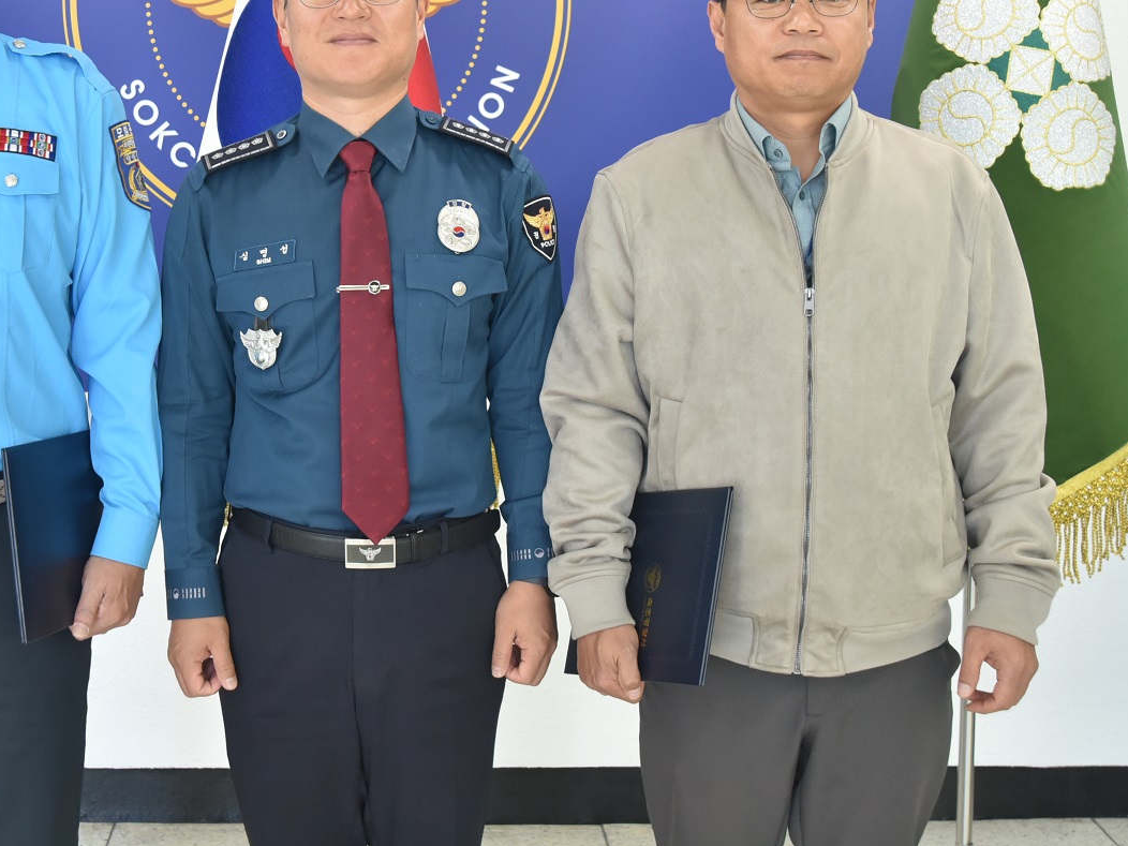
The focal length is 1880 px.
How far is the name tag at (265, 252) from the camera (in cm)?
223.1
